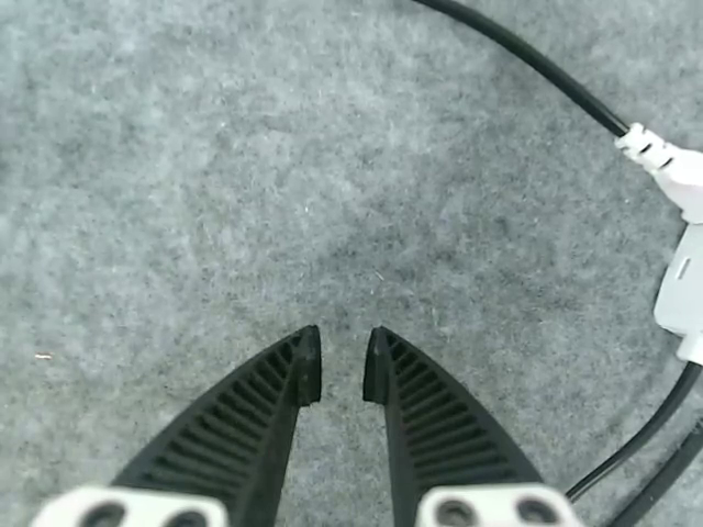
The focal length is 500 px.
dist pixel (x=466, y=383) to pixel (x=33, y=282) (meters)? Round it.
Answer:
0.13 m
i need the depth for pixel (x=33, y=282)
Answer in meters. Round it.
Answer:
0.14 m
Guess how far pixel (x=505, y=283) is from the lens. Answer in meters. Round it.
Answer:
0.16 m
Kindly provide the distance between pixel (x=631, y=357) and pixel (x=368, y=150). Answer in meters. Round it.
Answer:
0.11 m
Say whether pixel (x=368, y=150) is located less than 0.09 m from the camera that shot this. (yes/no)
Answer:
no
